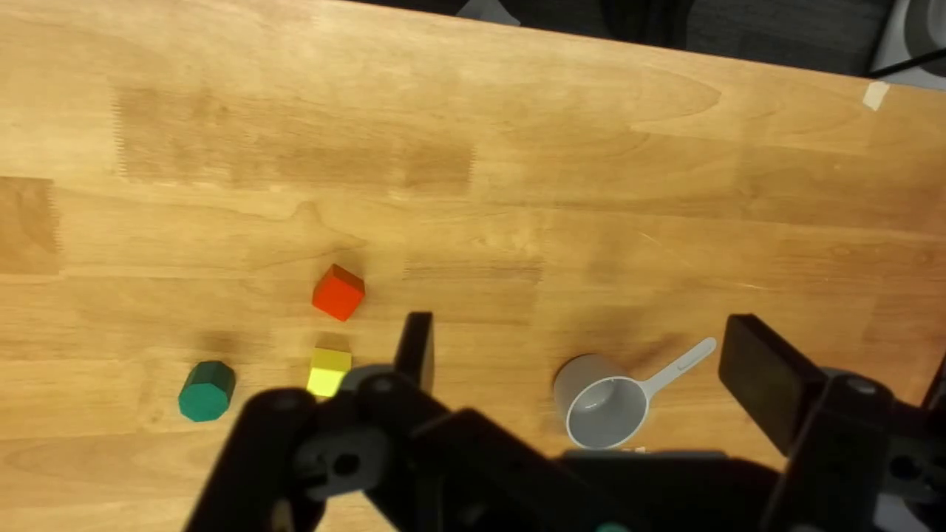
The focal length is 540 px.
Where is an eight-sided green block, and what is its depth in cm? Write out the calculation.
Location: (202, 400)
Opposite edges: (185, 381), (229, 402)
Apparent span = √((229 - 185)² + (402 - 381)²) = 49 px
Actual span ≈ 3.9 cm
Distance = focal length · actual span / apparent span = 540 · 3.9 / 49 = 43.0 cm
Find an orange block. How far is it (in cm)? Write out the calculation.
Location: (340, 289)
Opposite edges: (327, 313), (350, 273)
Apparent span = √((350 - 327)² + (313 - 273)²) = 46 px
Actual span ≈ 3.8 cm
Distance = focal length · actual span / apparent span = 540 · 3.8 / 46 = 44.6 cm
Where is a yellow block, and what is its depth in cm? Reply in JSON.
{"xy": [329, 366], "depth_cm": 48.0}
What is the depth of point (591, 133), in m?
0.481
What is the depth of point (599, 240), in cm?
52.3
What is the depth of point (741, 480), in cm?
9.0
